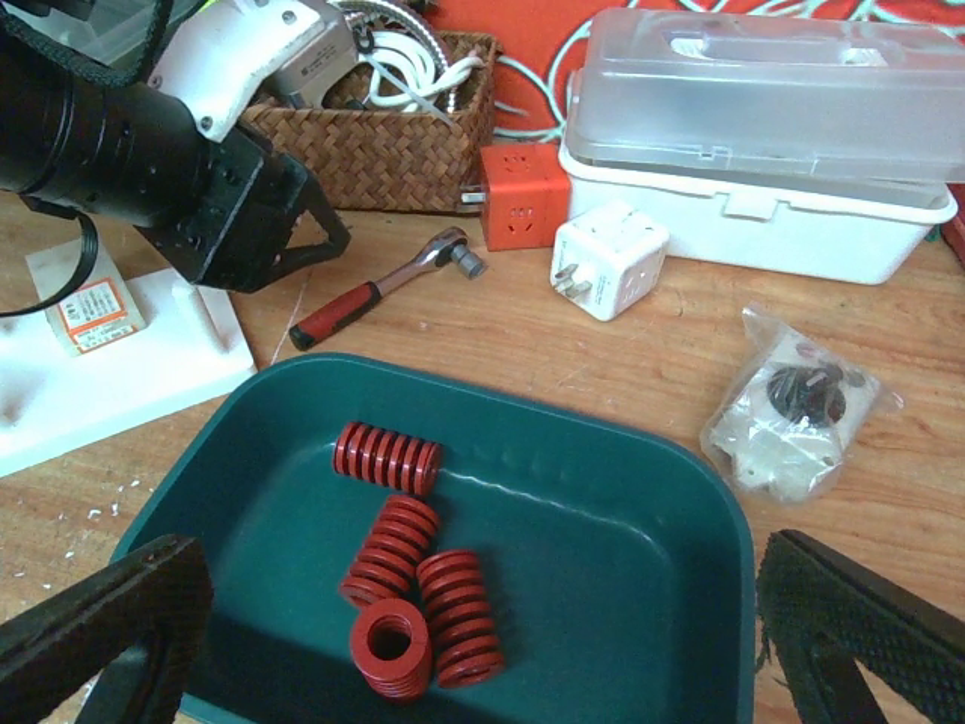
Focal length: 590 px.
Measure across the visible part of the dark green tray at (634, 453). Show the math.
True size ≈ 25.4 cm
Edges: (122, 538), (750, 538)
Apparent size = 750 − 122 = 628 px
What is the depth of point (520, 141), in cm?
60.4
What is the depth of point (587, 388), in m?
0.372
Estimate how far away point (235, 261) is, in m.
0.260
